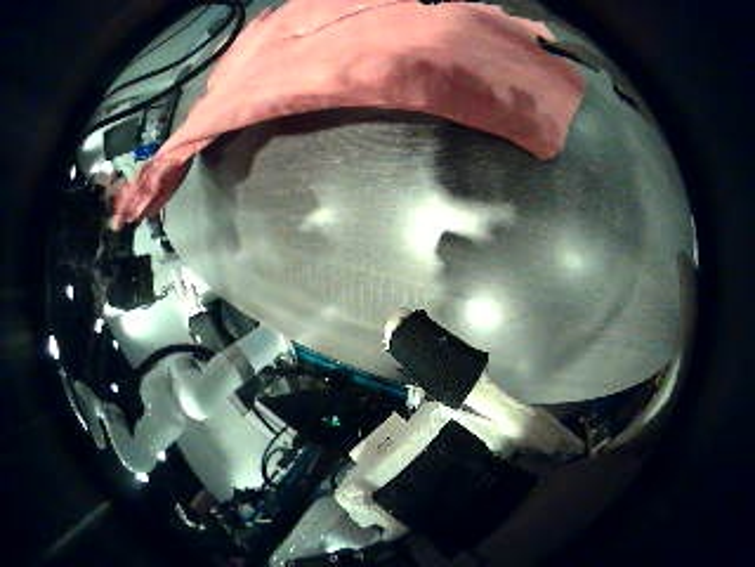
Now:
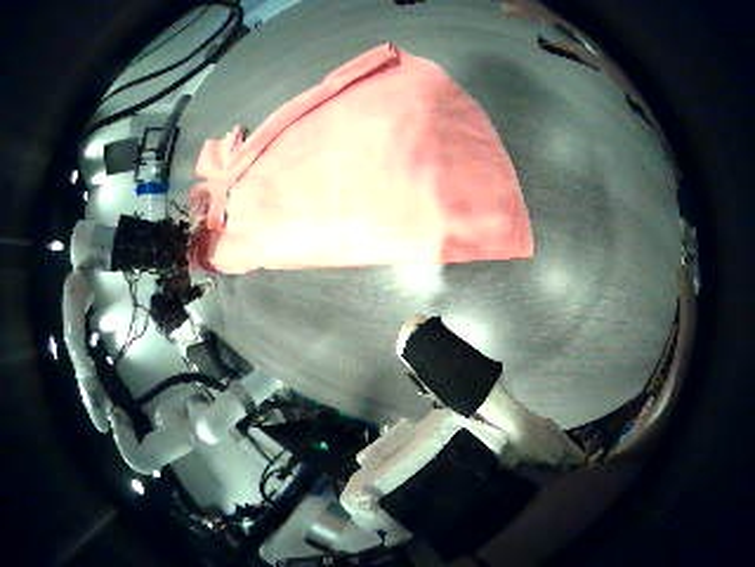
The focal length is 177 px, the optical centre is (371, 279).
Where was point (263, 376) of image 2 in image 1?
[263, 337]
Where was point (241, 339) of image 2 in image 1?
[237, 283]
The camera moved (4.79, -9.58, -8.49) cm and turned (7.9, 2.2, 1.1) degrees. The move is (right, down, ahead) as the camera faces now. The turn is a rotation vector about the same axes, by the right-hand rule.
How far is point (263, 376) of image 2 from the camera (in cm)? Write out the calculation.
Match in image 1: (263, 337)
Lens distortion: too large to triangulate
Depth by eye ≈ 45.6 cm
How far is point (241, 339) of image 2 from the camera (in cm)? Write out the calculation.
Match in image 1: (237, 283)
Lens distortion: too large to triangulate
Depth by eye ≈ 37.3 cm
